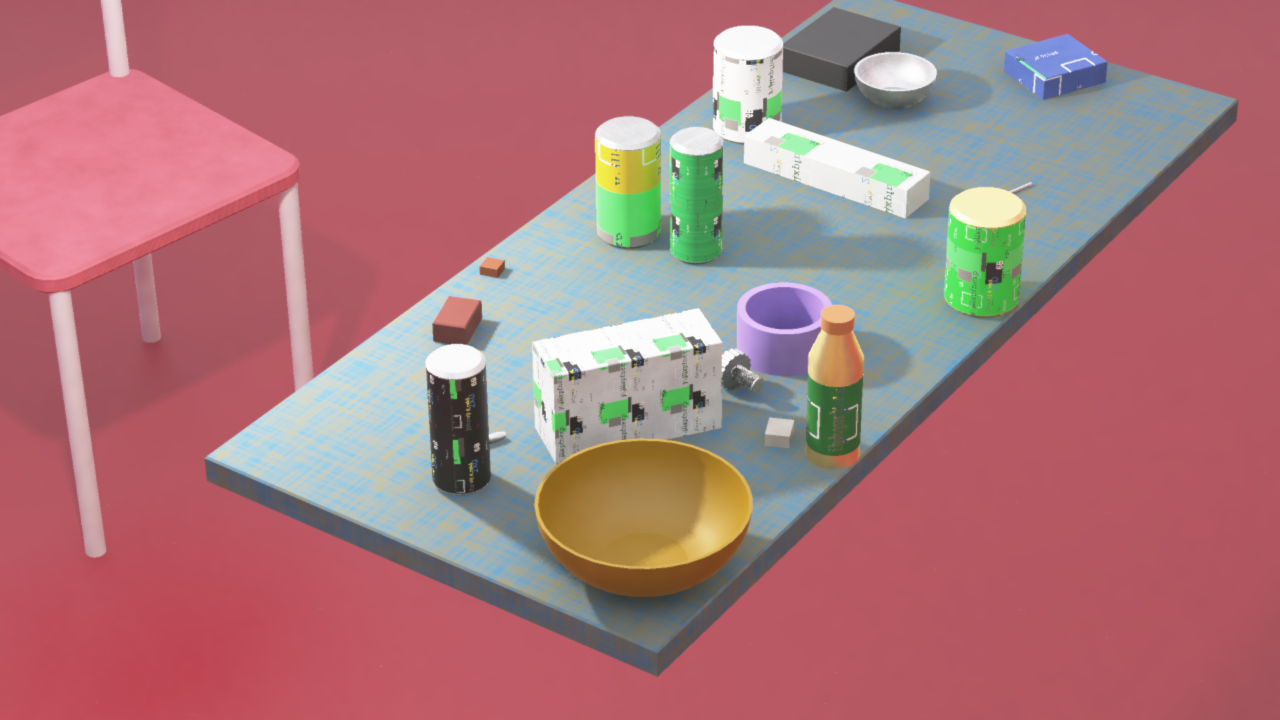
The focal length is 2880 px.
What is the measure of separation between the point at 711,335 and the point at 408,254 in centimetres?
204.6

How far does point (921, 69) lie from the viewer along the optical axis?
10.557 ft

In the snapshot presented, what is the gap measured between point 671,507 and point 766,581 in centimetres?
138.4

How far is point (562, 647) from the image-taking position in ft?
12.498

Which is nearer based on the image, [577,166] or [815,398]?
[815,398]

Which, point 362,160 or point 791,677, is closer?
point 791,677

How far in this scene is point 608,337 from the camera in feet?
8.659

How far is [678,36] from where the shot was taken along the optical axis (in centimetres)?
525.7

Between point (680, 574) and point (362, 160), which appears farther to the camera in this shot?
point (362, 160)

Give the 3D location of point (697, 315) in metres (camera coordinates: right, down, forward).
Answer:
(0.053, -0.041, 2.669)

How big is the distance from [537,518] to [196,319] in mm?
2114

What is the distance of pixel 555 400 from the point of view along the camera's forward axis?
2.602 meters

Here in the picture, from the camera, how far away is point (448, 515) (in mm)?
2576

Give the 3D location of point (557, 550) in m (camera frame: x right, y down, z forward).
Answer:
(-0.070, 0.161, 2.439)

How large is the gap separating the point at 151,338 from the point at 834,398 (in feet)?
6.740

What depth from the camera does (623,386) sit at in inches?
103.14

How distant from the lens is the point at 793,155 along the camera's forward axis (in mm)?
3048

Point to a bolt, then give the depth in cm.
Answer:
(739,372), 271.9 cm
